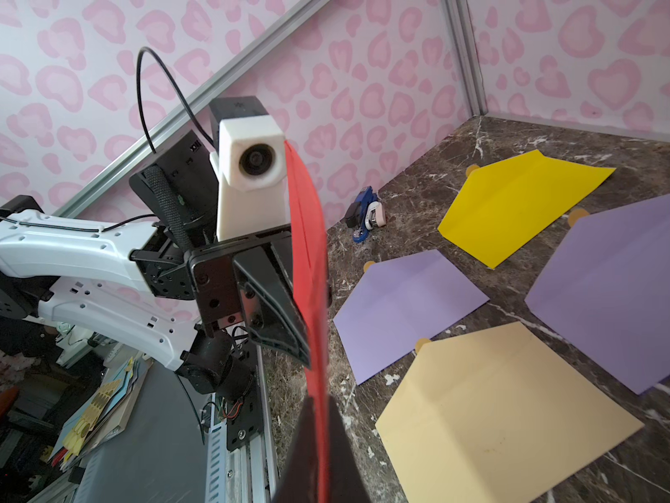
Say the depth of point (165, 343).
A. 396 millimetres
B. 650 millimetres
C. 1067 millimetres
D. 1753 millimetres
A

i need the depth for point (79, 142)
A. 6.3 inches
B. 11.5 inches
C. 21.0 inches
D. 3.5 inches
C

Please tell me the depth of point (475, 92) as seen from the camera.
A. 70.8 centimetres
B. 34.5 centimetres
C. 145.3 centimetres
A

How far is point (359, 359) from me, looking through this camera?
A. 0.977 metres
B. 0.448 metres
B

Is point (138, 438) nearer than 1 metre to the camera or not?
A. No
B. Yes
B

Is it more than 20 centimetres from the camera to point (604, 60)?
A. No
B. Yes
B

